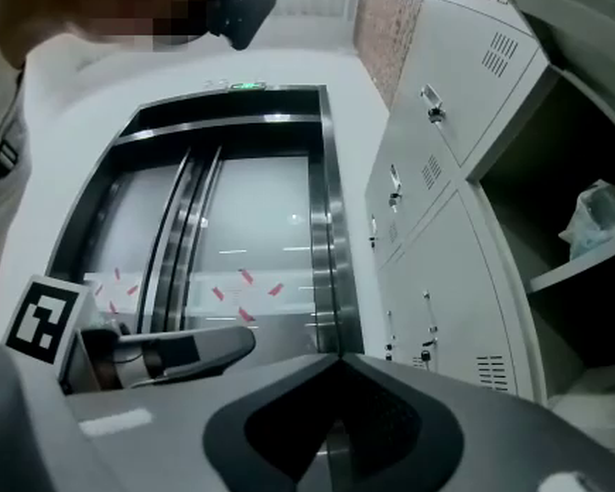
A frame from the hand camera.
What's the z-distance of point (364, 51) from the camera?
Point (364, 51) sits 196.7 cm from the camera.
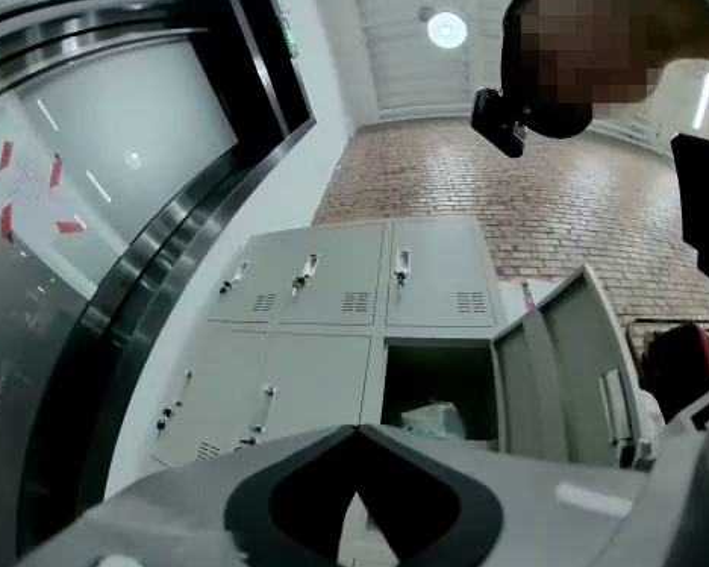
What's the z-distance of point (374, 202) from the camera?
Point (374, 202) sits 161.9 cm from the camera.
